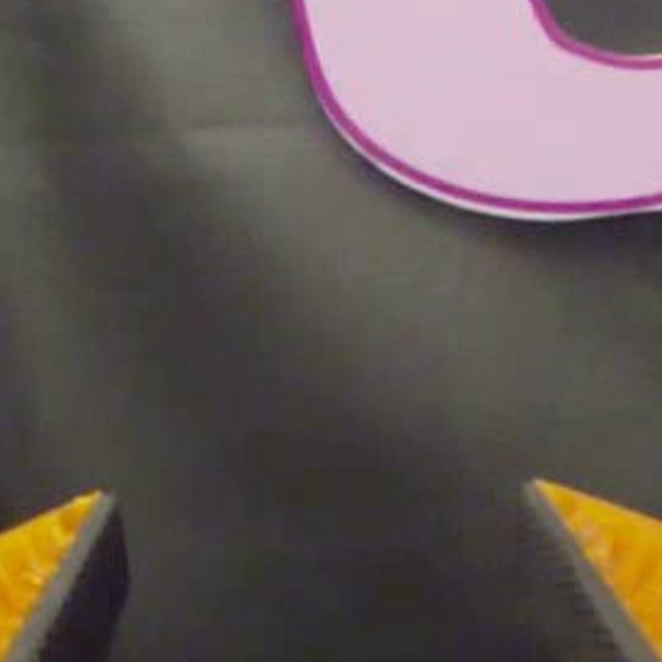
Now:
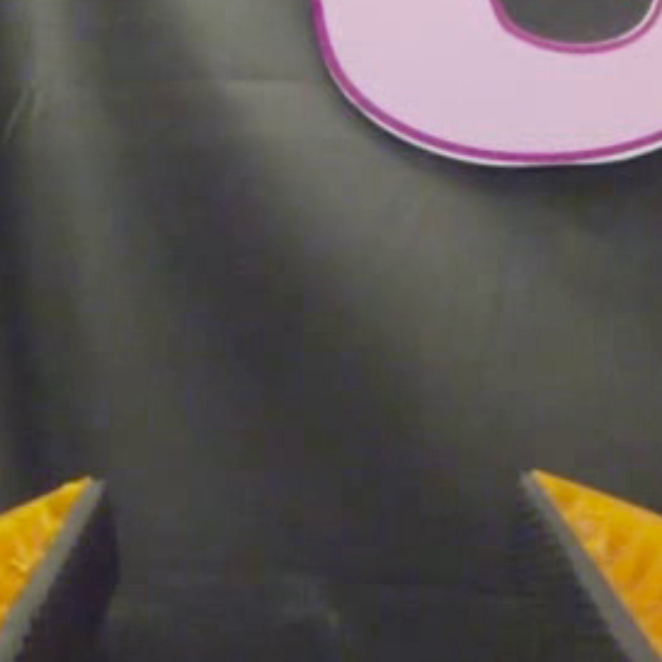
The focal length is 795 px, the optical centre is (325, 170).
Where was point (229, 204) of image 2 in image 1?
[209, 292]
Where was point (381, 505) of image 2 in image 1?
[424, 616]
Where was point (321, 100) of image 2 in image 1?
[315, 149]
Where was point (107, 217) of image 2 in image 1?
[57, 315]
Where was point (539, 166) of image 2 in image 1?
[604, 216]
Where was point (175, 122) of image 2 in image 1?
[130, 190]
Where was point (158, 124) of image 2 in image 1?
[108, 194]
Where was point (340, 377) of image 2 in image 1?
[367, 488]
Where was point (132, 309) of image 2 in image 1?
[102, 424]
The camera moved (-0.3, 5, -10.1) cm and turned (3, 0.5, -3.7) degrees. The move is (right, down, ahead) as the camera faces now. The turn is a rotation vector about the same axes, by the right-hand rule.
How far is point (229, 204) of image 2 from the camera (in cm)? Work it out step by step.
Same point in image 1: (209, 292)
Lens distortion: too large to triangulate
Depth by eye ≈ 41.7 cm
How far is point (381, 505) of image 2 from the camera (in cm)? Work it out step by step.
Same point in image 1: (424, 616)
Lens distortion: too large to triangulate
Depth by eye ≈ 41.8 cm
